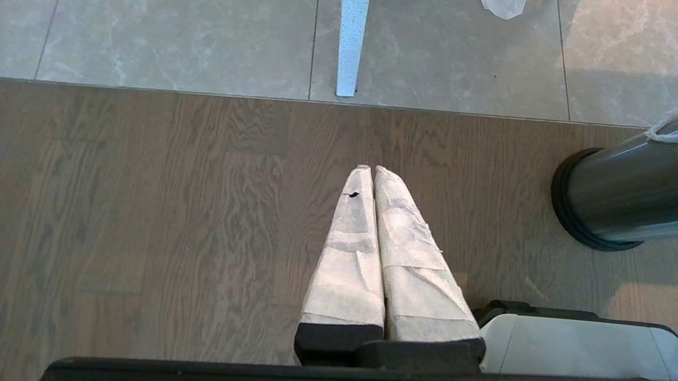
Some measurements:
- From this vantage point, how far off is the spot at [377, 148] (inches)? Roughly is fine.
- 30 inches
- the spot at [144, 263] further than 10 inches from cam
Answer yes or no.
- yes
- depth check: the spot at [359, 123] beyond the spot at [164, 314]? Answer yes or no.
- yes
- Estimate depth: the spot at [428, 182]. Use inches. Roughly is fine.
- 30 inches
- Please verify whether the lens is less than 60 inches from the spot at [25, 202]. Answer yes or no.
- yes
